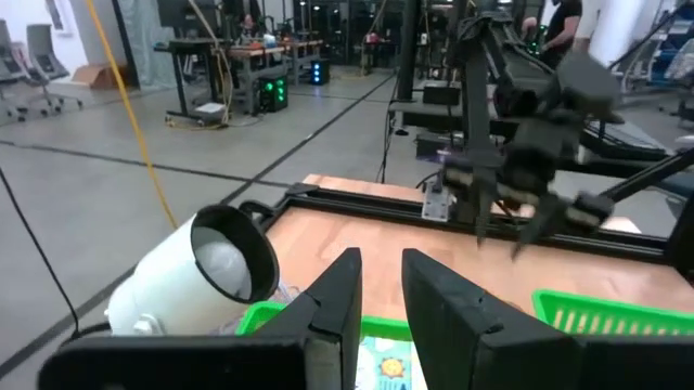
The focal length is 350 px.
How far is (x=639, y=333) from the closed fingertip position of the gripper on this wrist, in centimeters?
21.1

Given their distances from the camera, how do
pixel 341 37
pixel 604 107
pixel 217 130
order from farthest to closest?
pixel 341 37, pixel 217 130, pixel 604 107

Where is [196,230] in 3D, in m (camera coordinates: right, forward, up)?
(-0.152, 0.348, -0.031)

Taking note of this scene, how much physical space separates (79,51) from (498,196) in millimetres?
7046

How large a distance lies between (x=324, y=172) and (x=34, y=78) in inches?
169.41

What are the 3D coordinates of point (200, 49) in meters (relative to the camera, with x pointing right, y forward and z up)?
(-1.736, 4.048, 1.734)

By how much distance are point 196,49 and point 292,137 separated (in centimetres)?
152.4

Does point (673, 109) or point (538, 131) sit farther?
point (673, 109)

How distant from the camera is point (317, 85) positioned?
20.844 ft

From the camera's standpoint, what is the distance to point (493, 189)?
40.4cm

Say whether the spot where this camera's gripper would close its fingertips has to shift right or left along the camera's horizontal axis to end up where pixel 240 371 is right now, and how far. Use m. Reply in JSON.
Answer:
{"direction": "left", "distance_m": 0.021}

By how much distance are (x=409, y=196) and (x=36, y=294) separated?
6.336ft

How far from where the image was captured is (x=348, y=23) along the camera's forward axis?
235.51 inches

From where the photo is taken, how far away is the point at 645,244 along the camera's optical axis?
0.645 meters

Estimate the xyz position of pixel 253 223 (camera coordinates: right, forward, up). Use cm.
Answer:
(-10.7, 39.1, -2.8)

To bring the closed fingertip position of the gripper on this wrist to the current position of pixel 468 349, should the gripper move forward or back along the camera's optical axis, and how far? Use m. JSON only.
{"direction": "back", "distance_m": 0.049}

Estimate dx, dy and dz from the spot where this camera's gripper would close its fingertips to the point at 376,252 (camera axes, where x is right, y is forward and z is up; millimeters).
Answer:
(37, 509, -77)

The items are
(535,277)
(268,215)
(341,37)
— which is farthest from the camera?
(341,37)

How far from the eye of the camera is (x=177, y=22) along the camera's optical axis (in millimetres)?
3913

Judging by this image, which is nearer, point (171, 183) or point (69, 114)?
point (171, 183)

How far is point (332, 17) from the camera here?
5880 millimetres

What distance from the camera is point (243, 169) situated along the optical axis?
3122 millimetres

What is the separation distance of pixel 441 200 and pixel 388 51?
6323 mm

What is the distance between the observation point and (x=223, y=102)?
4632 millimetres

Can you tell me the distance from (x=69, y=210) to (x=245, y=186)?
3.889 feet

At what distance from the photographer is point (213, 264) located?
0.337 meters
